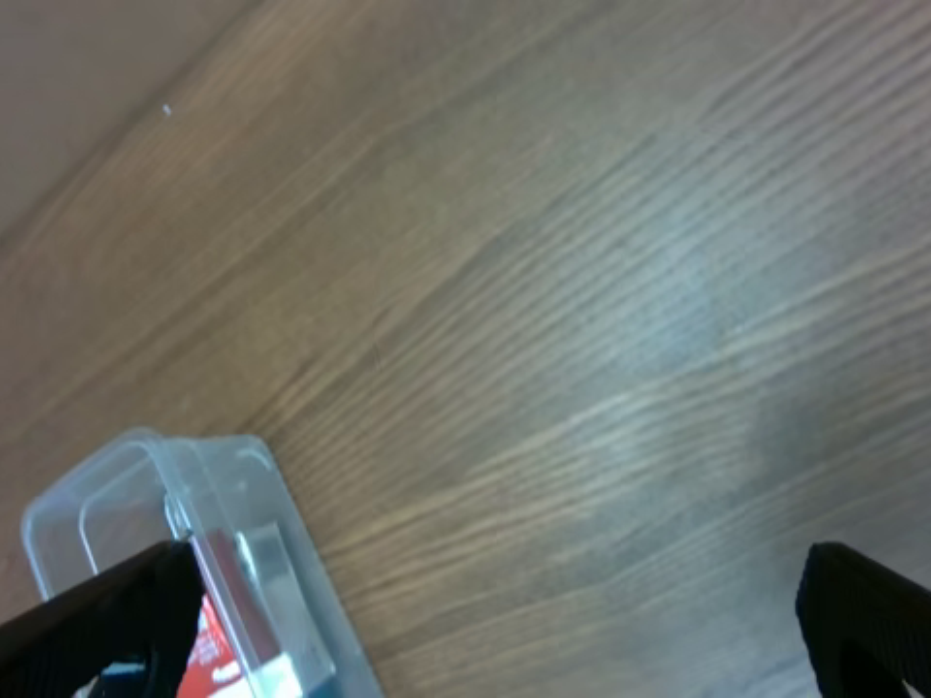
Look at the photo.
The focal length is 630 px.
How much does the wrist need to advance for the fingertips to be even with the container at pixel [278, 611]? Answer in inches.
roughly 8.0 inches
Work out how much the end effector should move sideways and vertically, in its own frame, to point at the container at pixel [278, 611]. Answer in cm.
left by 13.0 centimetres; down by 23.1 centimetres
